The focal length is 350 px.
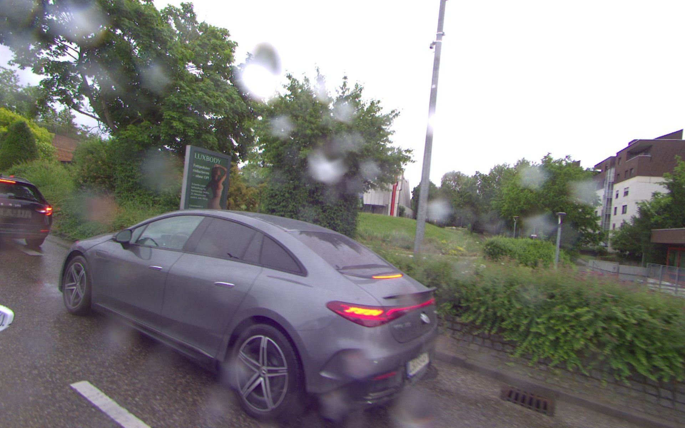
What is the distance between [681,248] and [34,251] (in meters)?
39.6

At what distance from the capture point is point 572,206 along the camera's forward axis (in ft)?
123

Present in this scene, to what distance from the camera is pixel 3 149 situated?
72.6 feet

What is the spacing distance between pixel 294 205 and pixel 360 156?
208 centimetres

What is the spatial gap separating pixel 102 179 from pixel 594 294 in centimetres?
1483

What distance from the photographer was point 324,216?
8.72m

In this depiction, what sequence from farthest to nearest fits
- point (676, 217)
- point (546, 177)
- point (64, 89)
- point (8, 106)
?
point (8, 106)
point (546, 177)
point (676, 217)
point (64, 89)

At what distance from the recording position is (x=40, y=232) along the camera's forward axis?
7417 mm

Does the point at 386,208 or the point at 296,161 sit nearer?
the point at 296,161

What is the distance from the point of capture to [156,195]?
12.3 meters

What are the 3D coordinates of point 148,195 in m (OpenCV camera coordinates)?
(-6.80, -0.93, 12.21)

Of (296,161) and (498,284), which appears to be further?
(296,161)

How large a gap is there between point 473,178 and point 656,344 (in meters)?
76.6

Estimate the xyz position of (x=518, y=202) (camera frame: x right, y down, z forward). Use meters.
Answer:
(20.35, -2.43, 40.97)

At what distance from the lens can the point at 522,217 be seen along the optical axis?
42470 millimetres

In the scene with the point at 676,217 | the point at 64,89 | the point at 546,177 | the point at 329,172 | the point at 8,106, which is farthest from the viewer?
the point at 8,106

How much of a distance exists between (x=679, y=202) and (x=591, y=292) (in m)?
36.2

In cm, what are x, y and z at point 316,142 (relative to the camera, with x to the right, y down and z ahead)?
(-61, -175, 786)

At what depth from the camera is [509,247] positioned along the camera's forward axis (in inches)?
1122

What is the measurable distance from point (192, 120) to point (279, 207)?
16.6 ft

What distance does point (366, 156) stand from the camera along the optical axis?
30.0 feet

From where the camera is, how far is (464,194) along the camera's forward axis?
74.1 meters
